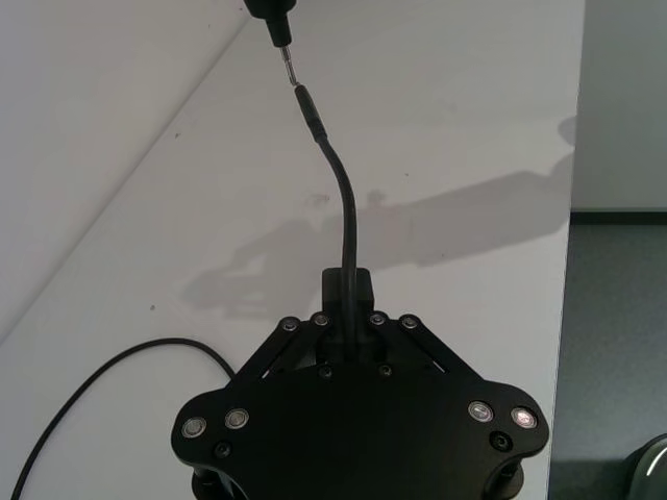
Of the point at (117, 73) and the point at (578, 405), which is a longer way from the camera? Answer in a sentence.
Of the pair the point at (117, 73) and the point at (578, 405), the one farther out is the point at (578, 405).
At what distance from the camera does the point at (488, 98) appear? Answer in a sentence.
Seen from the camera, the point at (488, 98) lies at a depth of 15.3 inches.
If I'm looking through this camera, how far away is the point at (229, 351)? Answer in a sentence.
The range from the camera to the point at (229, 351) is 12.6 inches.
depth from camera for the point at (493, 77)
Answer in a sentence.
Relative to the camera, the point at (493, 77) sits at a depth of 15.9 inches.
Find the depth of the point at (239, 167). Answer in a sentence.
The point at (239, 167) sits 18.2 inches from the camera.
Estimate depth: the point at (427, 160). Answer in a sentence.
Judging by eye, the point at (427, 160) is 14.4 inches from the camera.
